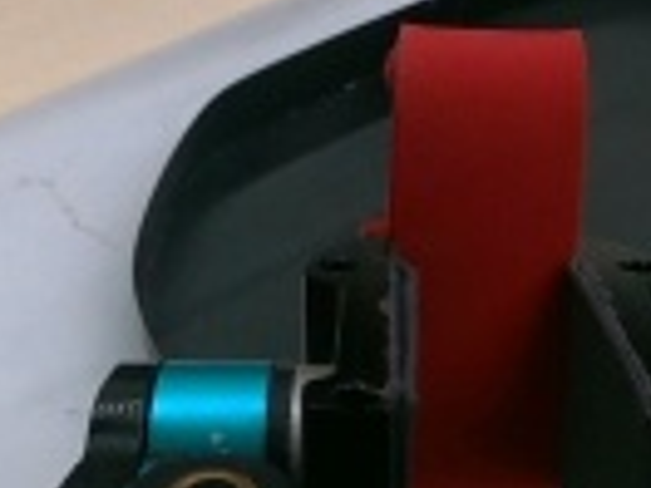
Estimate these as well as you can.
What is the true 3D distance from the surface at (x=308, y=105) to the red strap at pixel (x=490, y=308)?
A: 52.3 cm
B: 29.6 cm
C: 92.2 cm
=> B
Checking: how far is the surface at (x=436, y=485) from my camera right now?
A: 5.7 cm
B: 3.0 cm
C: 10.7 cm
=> C
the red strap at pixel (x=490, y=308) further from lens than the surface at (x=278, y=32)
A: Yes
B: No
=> B
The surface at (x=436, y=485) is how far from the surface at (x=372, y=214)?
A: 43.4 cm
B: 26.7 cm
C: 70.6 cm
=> B
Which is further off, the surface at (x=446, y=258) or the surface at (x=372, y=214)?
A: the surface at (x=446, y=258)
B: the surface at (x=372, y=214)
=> B
